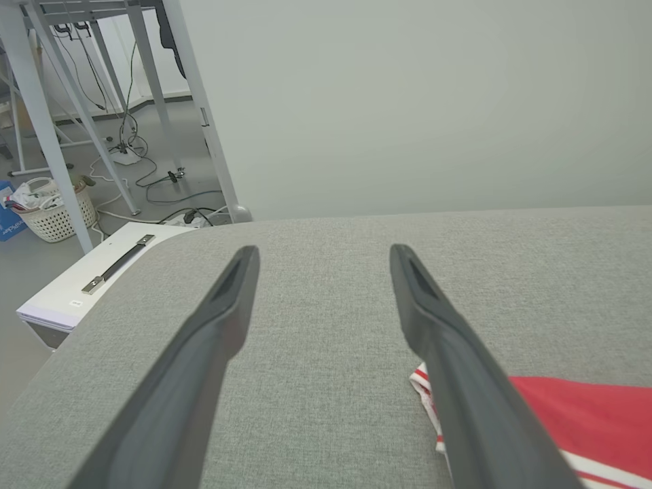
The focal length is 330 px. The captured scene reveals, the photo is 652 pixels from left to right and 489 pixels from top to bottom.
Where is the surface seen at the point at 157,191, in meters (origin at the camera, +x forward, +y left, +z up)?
(1.445, 0.757, 0.242)

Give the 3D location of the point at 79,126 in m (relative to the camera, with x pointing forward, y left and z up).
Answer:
(2.393, 1.904, 0.911)

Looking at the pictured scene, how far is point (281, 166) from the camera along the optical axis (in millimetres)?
656

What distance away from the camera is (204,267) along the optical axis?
380 millimetres

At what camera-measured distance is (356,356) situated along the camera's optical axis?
0.260 m

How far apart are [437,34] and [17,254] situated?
160.0cm

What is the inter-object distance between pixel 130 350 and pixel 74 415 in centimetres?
6.4

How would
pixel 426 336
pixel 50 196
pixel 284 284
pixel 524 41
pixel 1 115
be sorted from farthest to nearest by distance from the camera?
pixel 1 115 → pixel 50 196 → pixel 524 41 → pixel 284 284 → pixel 426 336

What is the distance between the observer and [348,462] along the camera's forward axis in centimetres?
20.5

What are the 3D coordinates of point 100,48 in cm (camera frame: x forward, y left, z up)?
(185.1, 136.3, 118.6)

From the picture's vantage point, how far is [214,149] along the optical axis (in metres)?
0.655

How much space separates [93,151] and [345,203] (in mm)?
2119

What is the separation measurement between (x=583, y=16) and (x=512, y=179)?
25.3 centimetres

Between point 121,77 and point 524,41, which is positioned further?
point 121,77

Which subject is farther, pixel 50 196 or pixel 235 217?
pixel 50 196

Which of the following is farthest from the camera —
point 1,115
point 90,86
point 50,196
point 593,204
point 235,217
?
point 90,86

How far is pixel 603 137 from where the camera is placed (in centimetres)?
53.0

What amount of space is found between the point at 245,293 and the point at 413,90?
1.767 feet

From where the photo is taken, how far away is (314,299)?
0.313 m

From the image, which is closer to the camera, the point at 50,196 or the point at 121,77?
the point at 50,196

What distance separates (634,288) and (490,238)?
12.4 cm

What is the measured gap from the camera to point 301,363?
26.2 cm

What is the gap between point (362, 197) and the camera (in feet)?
2.208
